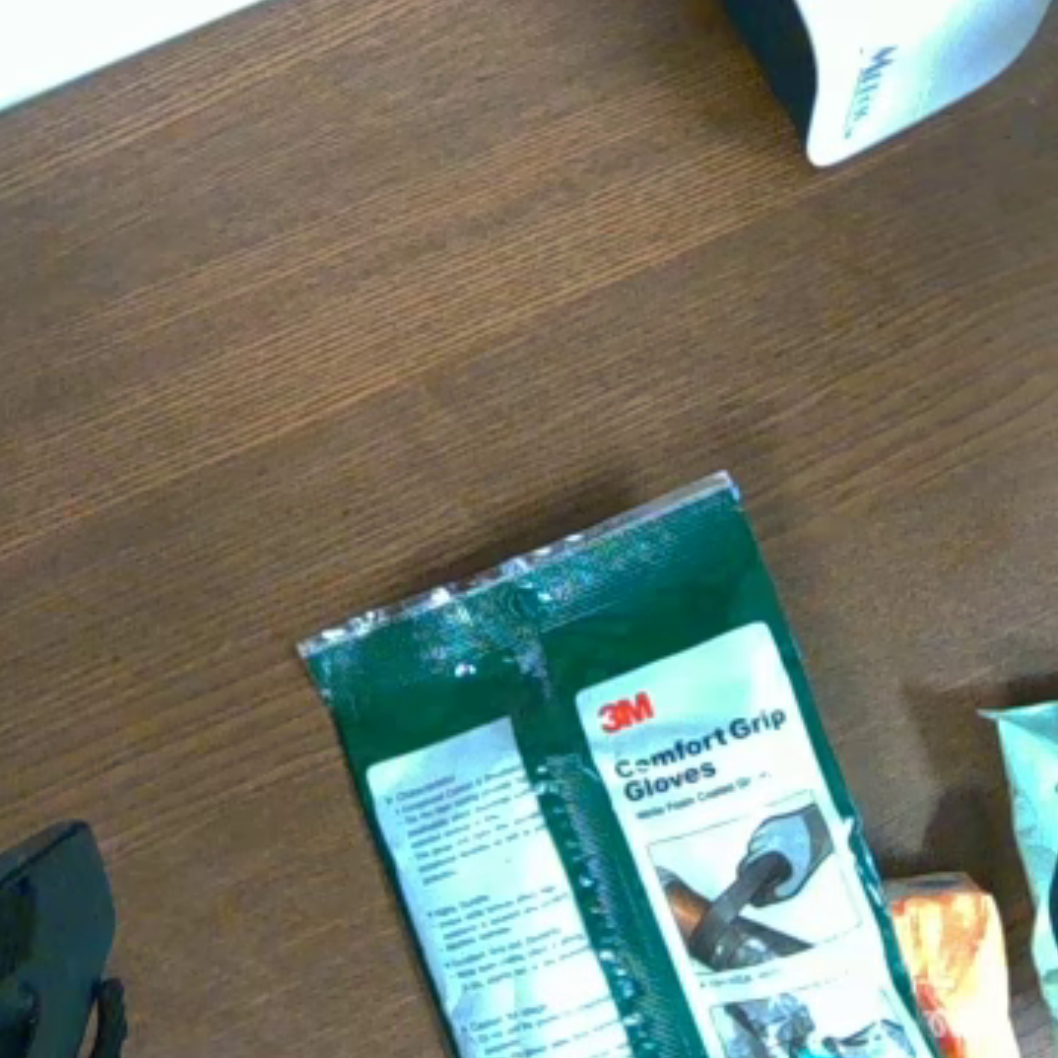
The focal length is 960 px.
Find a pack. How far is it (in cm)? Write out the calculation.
Position in the image: (622, 843)
Endpoints: (411, 923), (833, 762)
Size in pixels = √((833 - 411)² + (923 - 762)²) = 452 px
Real size ≈ 13.2 cm
Depth = focal length · real size / size in pixels = 960 · 13.2 / 452 = 28.0 cm
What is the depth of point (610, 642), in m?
0.279
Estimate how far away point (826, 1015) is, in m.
0.258
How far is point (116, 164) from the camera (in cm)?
32.8
